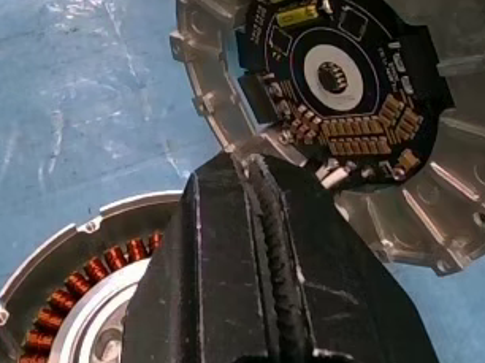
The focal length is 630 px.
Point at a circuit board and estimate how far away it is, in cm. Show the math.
Location: (341, 75)
Edges: (248, 11), (433, 142)
Size in the image = √((433 - 248)² + (142 - 11)²) = 227 px
Real size ≈ 5.0 cm
Distance = focal length · real size / size in the image = 630 · 5.0 / 227 = 13.9 cm
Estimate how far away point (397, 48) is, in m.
0.121
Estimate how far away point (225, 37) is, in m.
0.155
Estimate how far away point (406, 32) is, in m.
0.116
